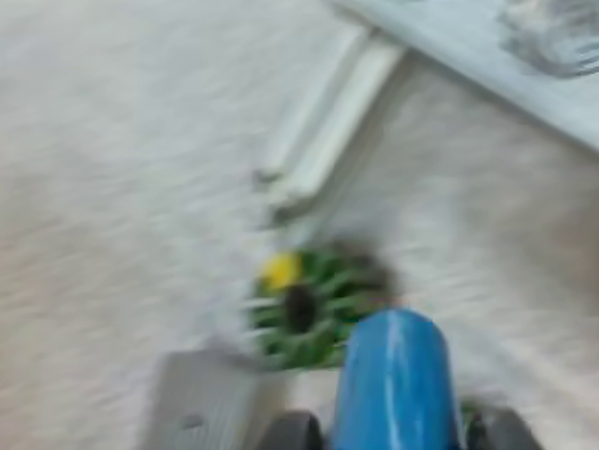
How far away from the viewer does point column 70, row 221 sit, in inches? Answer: 16
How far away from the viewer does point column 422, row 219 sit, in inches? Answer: 13
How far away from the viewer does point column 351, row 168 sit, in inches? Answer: 13
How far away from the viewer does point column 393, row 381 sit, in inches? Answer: 5
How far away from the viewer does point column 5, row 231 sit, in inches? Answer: 16
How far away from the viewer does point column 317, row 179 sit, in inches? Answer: 13
